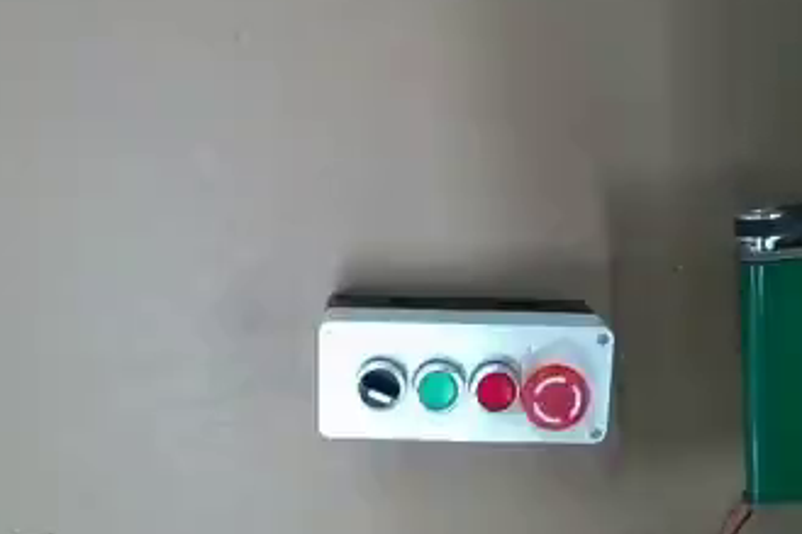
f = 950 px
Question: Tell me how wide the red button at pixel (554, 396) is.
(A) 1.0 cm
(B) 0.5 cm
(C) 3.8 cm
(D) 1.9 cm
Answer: (C)

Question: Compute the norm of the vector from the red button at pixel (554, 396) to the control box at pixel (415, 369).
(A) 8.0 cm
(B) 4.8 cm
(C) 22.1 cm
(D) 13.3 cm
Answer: (A)

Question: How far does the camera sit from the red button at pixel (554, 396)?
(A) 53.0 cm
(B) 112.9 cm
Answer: (A)

